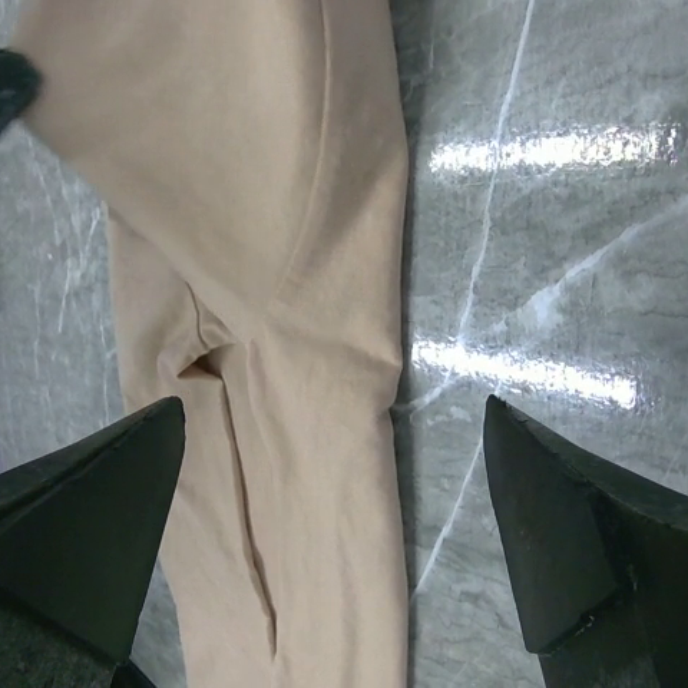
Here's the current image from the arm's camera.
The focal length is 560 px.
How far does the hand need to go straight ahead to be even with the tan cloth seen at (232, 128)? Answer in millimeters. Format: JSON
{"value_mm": 118}
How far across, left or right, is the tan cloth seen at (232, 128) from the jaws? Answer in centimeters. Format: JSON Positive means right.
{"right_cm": -4.1}
